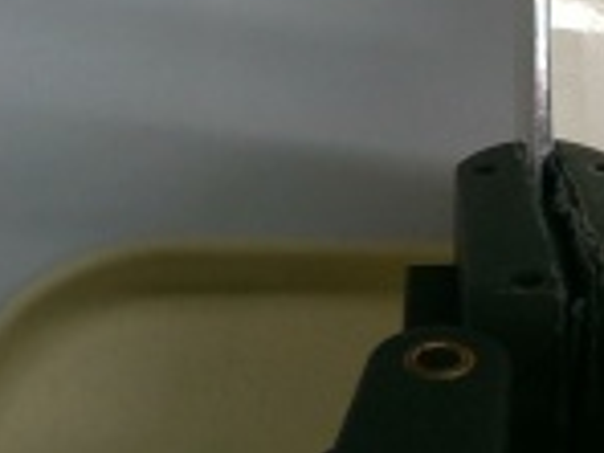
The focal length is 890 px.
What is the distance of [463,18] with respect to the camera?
21.5 cm

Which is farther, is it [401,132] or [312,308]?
[401,132]

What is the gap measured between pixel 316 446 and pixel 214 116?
0.220 feet

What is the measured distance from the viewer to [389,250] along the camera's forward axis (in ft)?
0.58

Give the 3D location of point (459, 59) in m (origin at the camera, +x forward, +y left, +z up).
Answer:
(0.210, -0.038, 0.041)

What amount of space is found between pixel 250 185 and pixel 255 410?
4.4cm

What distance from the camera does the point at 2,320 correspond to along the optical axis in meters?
0.15

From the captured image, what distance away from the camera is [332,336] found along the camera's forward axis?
0.17m

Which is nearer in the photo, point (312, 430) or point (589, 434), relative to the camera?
point (589, 434)

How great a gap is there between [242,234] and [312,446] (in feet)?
0.14

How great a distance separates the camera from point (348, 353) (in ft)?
0.57

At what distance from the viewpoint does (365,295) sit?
0.586 feet

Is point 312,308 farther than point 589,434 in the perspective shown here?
Yes

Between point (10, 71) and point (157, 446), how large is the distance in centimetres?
7.2

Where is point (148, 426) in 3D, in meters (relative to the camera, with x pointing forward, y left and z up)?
(0.158, 0.025, -0.033)

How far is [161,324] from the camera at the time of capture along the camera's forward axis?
0.16 metres

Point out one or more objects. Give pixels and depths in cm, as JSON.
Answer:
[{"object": "beige tray", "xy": [148, 365], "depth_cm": 16.1}]

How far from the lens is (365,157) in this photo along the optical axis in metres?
0.19
